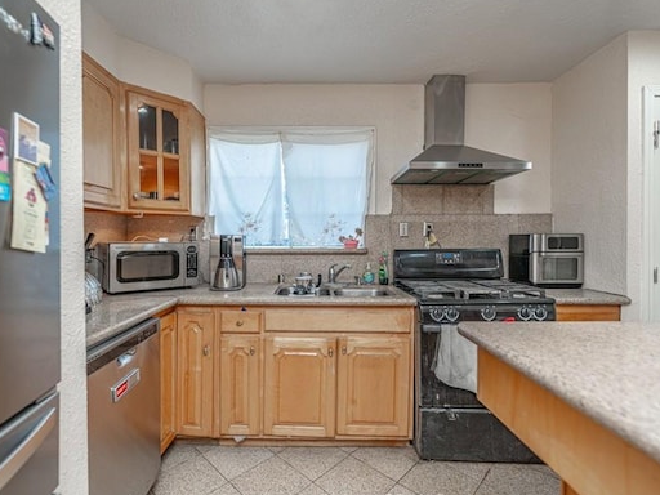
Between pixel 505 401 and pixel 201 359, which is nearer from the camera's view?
pixel 505 401

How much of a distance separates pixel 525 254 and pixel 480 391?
1.70 m

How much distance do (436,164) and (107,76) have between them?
79.6 inches

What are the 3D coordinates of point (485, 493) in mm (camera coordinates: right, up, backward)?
(774, -1230, -1748)

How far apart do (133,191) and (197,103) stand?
34.9 inches

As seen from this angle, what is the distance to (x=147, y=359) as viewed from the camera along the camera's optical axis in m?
1.52

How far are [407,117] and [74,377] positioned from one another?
263 cm

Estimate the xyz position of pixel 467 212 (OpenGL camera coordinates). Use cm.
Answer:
(109, 29, -270)

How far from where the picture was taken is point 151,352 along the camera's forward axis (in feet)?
5.09

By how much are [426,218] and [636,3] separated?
1616 mm

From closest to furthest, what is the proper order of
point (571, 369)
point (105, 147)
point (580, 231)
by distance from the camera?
point (571, 369)
point (105, 147)
point (580, 231)

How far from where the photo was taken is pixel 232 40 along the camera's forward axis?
1.99m

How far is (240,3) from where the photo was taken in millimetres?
1671

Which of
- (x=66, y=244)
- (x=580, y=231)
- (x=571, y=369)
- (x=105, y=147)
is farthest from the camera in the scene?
(x=580, y=231)

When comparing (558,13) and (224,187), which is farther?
(224,187)

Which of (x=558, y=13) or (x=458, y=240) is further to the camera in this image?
(x=458, y=240)

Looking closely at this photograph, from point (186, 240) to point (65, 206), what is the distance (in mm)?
1639

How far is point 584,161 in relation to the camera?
7.85 ft

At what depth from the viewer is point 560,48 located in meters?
2.21

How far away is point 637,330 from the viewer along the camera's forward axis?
3.48ft

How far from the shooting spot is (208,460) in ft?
6.20

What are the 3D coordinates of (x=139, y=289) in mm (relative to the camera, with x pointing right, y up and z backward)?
(-1183, -257, -2007)

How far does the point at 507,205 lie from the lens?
8.96ft
